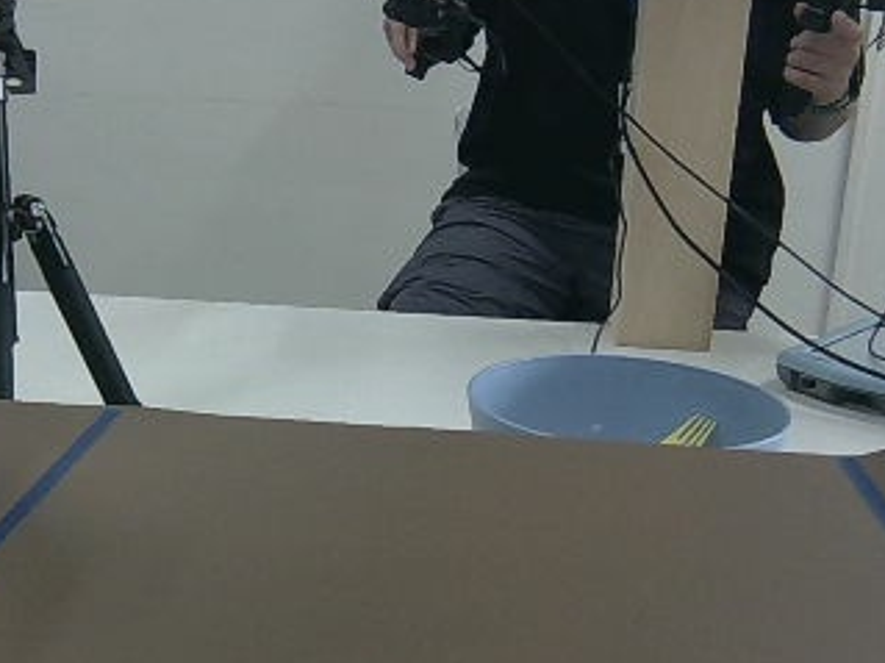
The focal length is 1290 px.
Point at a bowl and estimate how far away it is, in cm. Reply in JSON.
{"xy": [572, 395], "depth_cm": 86.9}
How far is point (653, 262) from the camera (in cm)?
125.3
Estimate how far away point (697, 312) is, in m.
1.256
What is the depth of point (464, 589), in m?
0.524
